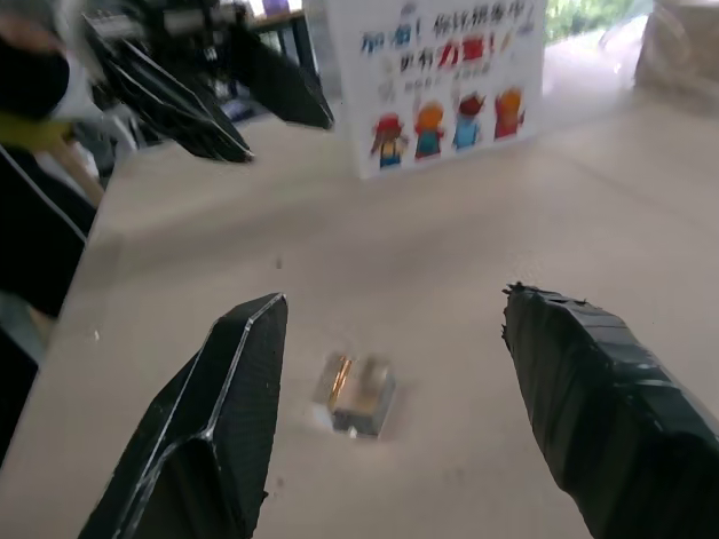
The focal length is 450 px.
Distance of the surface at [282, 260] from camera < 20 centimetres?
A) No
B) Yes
A) No
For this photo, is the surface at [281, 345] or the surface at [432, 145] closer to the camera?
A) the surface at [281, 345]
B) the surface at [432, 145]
A) the surface at [281, 345]
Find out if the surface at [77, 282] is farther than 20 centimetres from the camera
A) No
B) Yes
B) Yes
